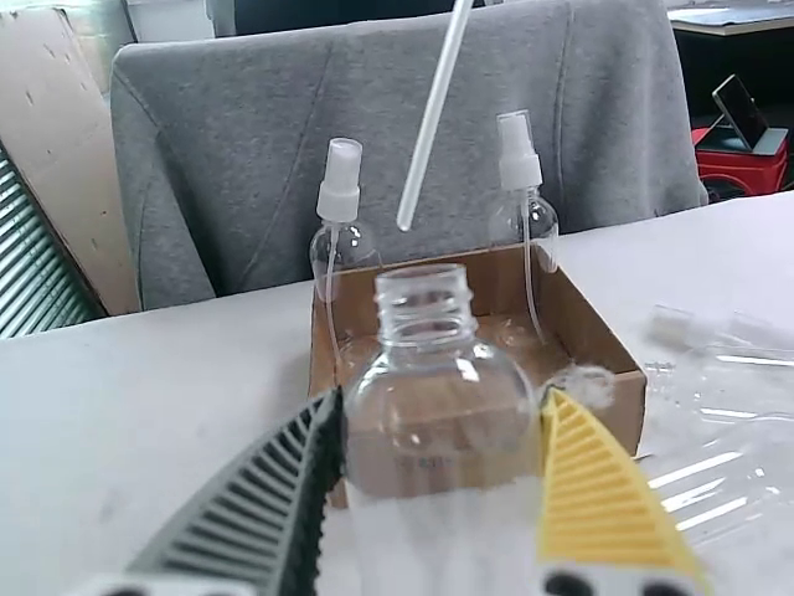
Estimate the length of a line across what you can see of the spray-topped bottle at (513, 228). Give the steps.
True size ≈ 4.2 cm
Edge pixels: (489, 228), (557, 228)
Size in the image = 557 − 489 = 68 px
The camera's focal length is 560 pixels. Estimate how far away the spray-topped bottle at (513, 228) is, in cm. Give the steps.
Distance from the camera = focal length × true size / size in the image = 560 × 4.2 / 68 = 34.6 cm
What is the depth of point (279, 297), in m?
0.502
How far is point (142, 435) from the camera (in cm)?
37.7
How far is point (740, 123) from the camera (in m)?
1.085
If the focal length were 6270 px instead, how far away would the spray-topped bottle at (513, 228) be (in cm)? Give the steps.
Distance from the camera = focal length × true size / size in the image = 6270 × 4.2 / 68 = 387.3 cm
